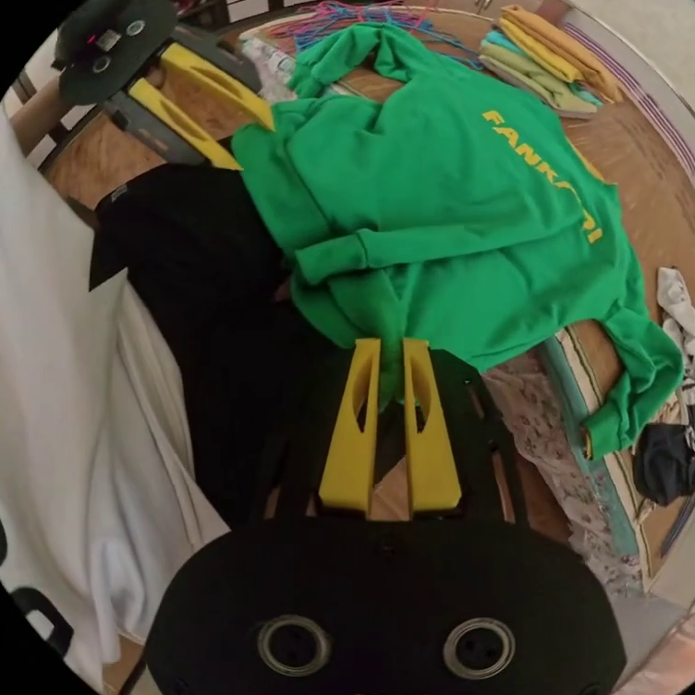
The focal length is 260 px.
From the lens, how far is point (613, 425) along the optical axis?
234 millimetres

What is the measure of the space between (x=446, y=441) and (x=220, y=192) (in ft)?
0.824

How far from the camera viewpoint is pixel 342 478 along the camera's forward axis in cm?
6.5

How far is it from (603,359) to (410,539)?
0.425 meters

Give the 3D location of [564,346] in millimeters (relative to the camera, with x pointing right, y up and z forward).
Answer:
(279, 1, 262)

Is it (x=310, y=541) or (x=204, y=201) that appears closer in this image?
(x=310, y=541)

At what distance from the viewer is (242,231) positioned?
19.8 cm

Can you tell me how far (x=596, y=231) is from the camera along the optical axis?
0.258 m

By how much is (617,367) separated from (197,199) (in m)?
0.583

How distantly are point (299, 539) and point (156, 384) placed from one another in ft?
0.463

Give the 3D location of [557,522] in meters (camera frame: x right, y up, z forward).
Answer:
(0.869, -0.772, 0.719)

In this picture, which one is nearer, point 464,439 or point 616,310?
point 464,439

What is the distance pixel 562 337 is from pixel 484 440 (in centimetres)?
30.7

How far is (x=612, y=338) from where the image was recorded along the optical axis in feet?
0.833

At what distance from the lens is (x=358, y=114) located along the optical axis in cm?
23.3

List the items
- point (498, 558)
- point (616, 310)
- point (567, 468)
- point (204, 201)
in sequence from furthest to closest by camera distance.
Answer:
point (567, 468), point (616, 310), point (204, 201), point (498, 558)

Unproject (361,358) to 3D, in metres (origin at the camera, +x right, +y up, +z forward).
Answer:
(0.006, -0.004, 0.104)

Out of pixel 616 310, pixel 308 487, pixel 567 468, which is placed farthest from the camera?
pixel 567 468

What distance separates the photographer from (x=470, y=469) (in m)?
0.061

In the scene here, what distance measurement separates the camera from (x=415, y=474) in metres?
0.063

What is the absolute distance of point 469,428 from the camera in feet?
0.235

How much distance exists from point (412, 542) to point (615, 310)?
0.436 metres

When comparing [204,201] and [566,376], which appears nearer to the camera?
[204,201]
